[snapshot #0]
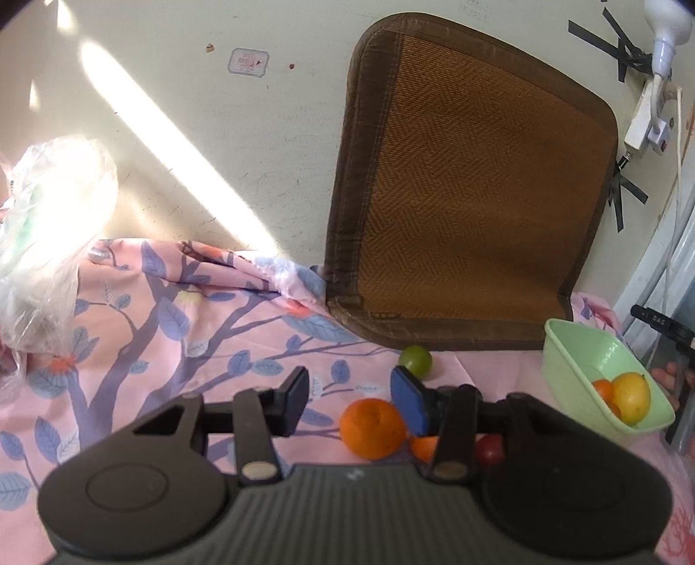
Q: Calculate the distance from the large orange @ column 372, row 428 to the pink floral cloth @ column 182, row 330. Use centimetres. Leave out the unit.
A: 16.6
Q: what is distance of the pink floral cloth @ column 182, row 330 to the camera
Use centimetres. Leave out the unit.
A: 23.4
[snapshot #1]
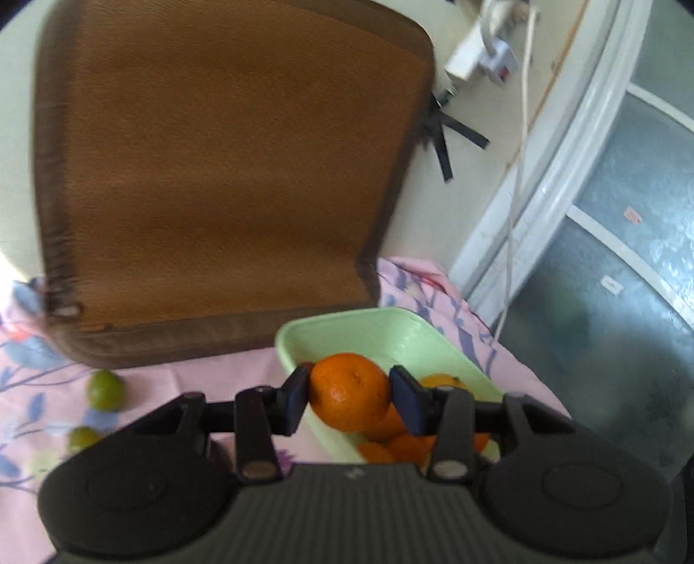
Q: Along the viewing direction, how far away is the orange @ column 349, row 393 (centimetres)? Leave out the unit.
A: 13.2
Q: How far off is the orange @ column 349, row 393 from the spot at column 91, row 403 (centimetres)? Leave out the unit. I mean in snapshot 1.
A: 17.8
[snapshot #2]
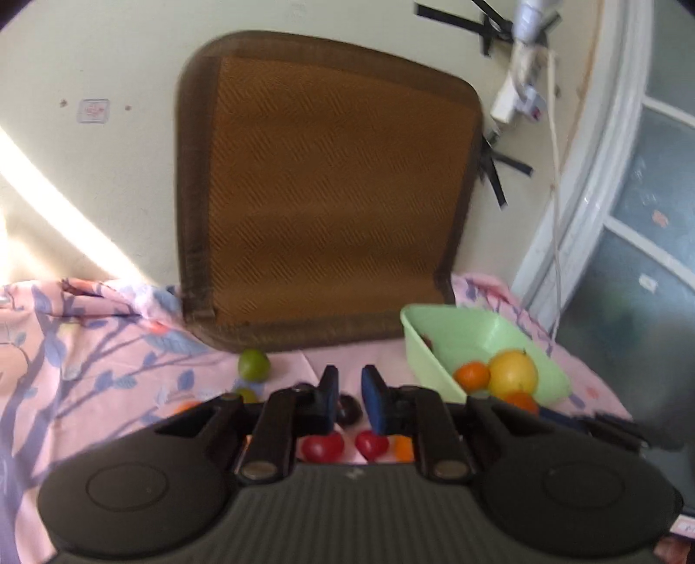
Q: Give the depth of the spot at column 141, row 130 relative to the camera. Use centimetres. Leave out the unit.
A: 23.4
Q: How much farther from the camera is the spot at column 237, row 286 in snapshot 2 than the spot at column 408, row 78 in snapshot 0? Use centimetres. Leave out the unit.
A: 12.2
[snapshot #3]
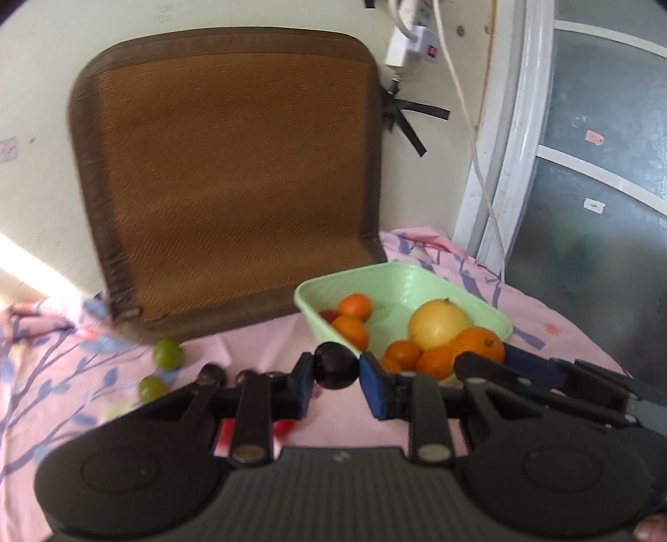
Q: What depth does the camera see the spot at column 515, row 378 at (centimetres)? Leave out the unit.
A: 13.5
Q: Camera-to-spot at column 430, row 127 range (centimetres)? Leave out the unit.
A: 47.9
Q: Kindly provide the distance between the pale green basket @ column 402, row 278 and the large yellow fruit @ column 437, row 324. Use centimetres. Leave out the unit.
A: 11.7
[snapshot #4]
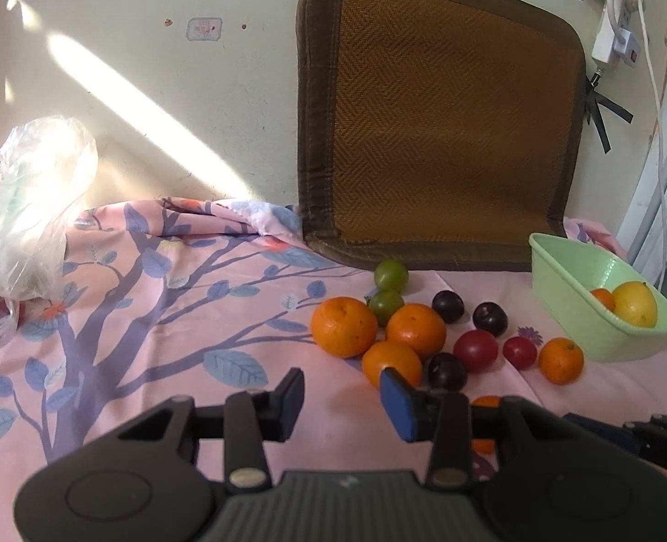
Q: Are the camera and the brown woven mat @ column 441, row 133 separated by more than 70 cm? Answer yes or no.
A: no
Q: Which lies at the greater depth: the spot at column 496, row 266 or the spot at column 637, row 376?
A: spot at column 496, row 266
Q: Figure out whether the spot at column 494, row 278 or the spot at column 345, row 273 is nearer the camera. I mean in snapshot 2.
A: spot at column 345, row 273
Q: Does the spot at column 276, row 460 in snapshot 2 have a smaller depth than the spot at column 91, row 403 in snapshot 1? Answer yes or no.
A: yes
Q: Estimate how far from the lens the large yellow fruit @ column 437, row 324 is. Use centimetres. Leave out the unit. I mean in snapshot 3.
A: 27.3
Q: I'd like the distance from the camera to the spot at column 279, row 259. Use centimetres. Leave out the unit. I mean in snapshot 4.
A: 31.9
